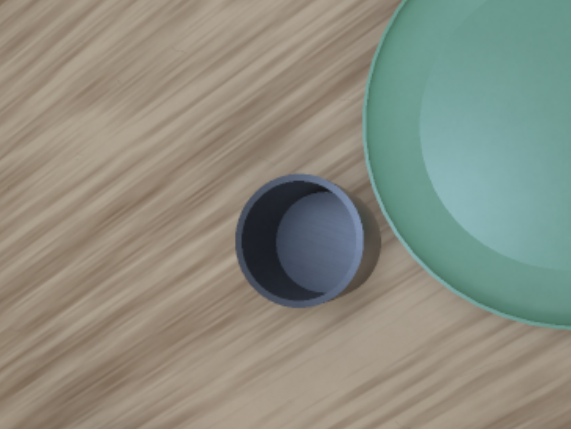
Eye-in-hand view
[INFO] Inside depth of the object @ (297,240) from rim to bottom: 5.3 cm
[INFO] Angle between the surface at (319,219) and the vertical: 90 deg
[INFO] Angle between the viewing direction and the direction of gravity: 18 deg
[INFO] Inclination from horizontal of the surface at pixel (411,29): 22 deg
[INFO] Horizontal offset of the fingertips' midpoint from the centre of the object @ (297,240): 8.7 cm
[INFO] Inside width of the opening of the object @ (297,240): 6.0 cm
